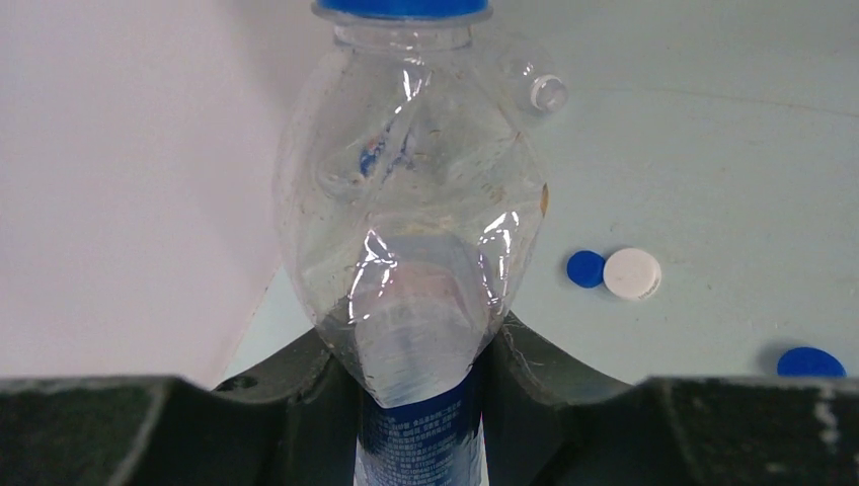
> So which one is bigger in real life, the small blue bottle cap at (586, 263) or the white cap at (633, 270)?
white cap
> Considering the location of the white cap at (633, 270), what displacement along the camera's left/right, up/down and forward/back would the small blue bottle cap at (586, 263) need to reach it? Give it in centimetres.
right 2.6, down 0.4, back 2.9
